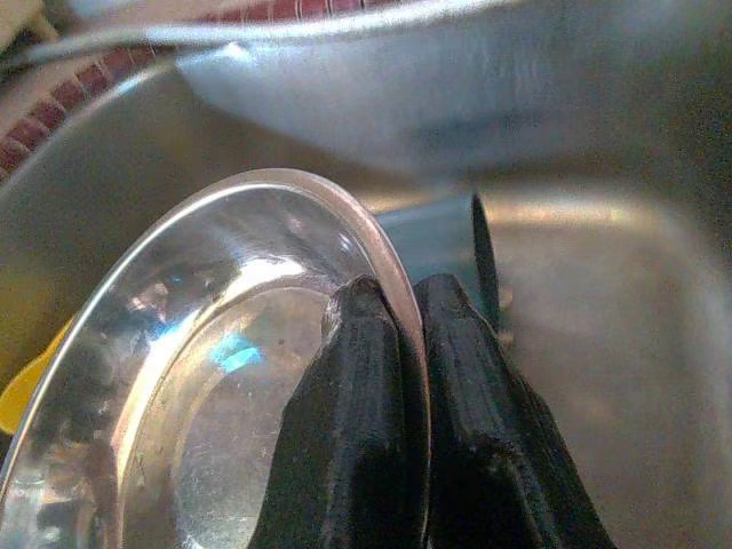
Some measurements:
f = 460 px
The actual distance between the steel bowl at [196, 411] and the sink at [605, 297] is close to 206 millimetres.
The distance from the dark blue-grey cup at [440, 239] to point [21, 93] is 283 millimetres.
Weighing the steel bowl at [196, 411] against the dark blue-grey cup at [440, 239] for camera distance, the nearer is the steel bowl.
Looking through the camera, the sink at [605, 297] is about 242 millimetres away.
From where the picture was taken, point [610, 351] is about 227 millimetres away.
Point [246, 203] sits 142 millimetres from the camera.
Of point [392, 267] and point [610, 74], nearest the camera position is point [392, 267].
